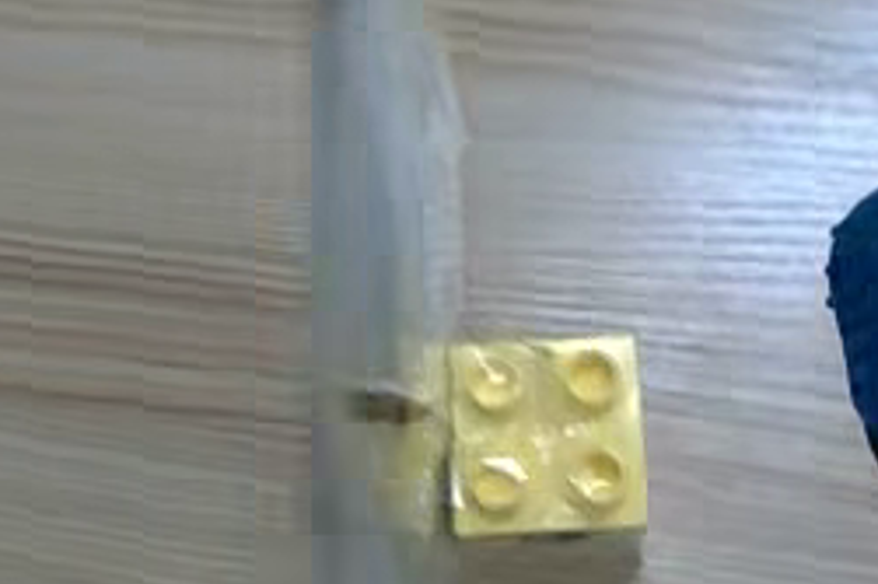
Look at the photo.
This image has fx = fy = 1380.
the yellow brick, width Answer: about 3.4 cm
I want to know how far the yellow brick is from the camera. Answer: about 24.7 cm
